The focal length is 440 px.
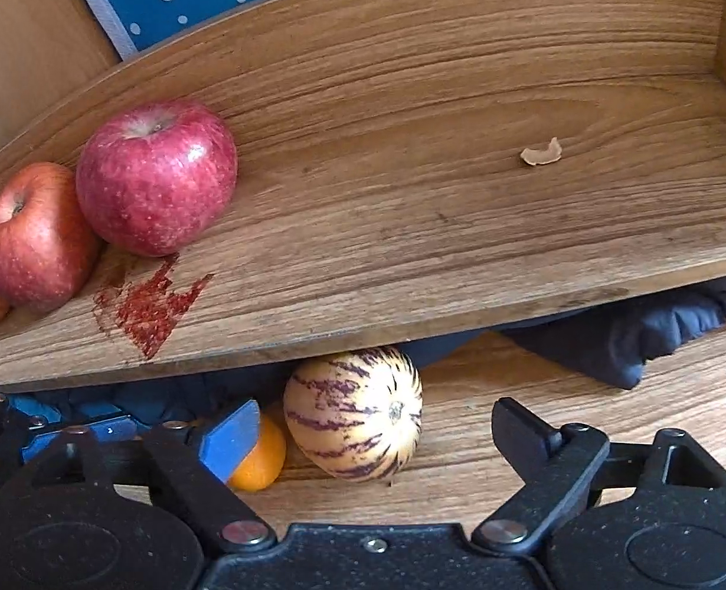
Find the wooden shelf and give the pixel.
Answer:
[488, 221]

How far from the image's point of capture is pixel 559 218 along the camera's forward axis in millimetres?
128

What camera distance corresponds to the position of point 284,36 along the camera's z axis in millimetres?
147

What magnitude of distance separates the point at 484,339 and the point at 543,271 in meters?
0.068

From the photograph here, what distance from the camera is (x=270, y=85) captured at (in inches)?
6.42

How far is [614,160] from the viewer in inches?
5.15

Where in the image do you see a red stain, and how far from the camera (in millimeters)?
[152, 305], 164 millimeters

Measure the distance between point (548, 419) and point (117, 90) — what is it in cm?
22.5

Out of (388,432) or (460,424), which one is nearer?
(388,432)

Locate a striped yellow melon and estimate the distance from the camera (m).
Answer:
(352, 416), 0.140 m

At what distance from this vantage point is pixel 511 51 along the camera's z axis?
0.152 metres

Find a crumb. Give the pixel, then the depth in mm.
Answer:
(541, 157), 140 mm

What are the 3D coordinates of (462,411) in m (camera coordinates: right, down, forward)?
(0.040, 0.047, 0.173)

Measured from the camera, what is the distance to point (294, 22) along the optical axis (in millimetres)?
142

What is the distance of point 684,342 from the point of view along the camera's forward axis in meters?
0.138

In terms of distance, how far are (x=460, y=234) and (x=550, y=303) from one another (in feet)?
0.117

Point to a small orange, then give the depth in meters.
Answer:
(261, 461), 0.165 meters

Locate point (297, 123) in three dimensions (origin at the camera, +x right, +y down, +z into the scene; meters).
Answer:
(-0.028, -0.073, 0.178)

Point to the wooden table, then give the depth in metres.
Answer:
(665,394), 0.147 metres

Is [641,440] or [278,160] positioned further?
[278,160]

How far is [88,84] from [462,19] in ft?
0.520

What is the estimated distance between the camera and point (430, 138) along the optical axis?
0.159 metres

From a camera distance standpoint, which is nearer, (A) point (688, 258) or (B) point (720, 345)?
(A) point (688, 258)
